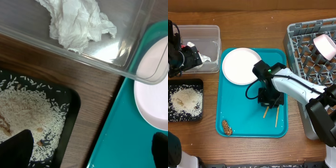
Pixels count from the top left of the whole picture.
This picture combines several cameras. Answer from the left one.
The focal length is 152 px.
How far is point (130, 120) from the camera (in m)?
0.298
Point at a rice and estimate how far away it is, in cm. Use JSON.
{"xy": [23, 114], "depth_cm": 25.2}
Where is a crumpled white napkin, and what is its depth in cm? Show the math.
Location: (79, 23)
Opposite edges: (49, 30), (100, 10)
Apparent span = √((100 - 49)² + (30 - 10)²) = 55 px
True span ≈ 7.7 cm
Distance from the camera = focal length · true span / apparent span = 152 · 7.7 / 55 = 21.3 cm
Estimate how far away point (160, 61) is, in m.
0.184
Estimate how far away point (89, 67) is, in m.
0.266
